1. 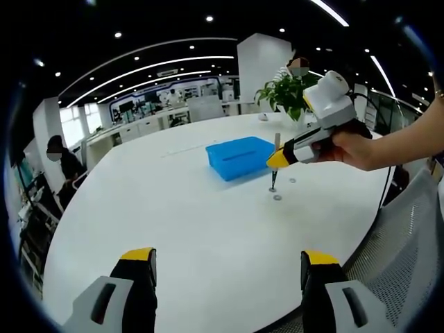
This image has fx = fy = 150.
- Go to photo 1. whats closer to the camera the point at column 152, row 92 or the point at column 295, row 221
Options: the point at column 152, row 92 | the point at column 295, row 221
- the point at column 295, row 221
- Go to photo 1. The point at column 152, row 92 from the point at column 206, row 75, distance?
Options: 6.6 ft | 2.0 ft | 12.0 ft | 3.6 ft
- 6.6 ft
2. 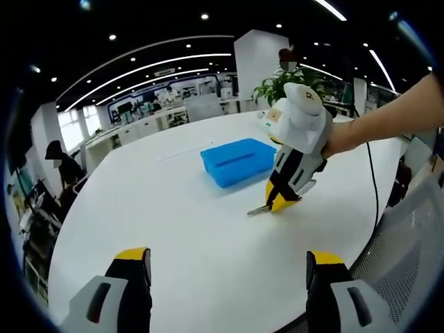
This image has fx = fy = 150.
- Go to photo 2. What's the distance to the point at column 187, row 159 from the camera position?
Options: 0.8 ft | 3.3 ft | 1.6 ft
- 1.6 ft
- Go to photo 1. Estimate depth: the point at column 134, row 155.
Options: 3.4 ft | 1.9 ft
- 1.9 ft
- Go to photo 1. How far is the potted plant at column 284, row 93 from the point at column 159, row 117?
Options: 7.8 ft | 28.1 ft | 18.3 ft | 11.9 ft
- 7.8 ft
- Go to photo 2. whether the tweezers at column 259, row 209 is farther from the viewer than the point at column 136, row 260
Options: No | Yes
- Yes
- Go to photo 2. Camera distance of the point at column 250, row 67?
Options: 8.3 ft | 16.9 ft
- 8.3 ft
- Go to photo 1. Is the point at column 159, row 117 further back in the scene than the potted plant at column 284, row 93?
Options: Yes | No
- Yes
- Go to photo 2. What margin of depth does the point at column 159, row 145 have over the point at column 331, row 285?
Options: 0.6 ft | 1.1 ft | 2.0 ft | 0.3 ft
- 2.0 ft
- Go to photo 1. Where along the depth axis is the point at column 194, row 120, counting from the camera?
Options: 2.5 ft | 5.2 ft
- 5.2 ft
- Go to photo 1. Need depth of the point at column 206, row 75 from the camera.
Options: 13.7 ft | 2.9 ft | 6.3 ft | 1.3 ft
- 13.7 ft
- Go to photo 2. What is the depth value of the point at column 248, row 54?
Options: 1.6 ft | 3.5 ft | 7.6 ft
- 7.6 ft
